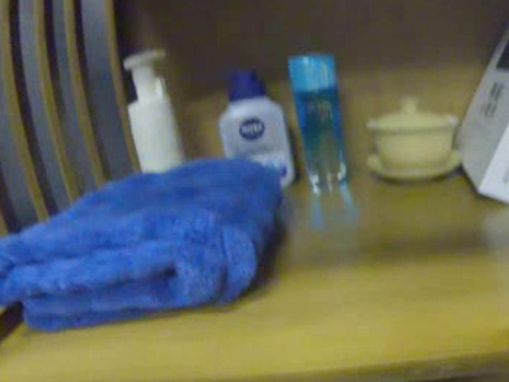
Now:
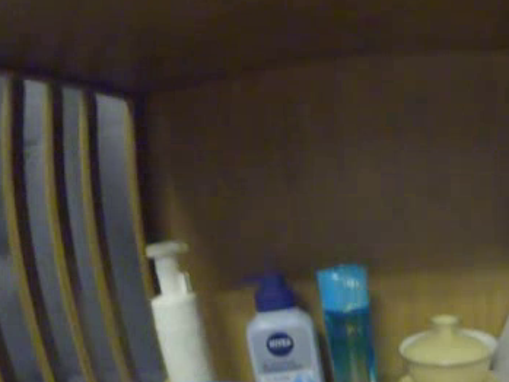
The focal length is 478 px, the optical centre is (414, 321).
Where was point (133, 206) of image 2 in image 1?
[111, 45]
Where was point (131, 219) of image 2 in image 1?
[109, 54]
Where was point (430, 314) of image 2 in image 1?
[395, 99]
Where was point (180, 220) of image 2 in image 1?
[155, 46]
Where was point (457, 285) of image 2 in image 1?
[420, 79]
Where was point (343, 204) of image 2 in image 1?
[310, 19]
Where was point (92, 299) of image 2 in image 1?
[74, 113]
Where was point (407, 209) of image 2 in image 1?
[370, 20]
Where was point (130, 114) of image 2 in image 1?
out of view
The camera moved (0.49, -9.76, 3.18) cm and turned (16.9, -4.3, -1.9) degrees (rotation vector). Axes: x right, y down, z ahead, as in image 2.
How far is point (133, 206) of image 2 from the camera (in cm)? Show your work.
Match in image 1: (111, 45)
Lens distortion: too large to triangulate
Depth by eye ≈ 40.3 cm
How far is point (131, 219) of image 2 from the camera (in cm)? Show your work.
Match in image 1: (109, 54)
Lens distortion: too large to triangulate
Depth by eye ≈ 40.4 cm
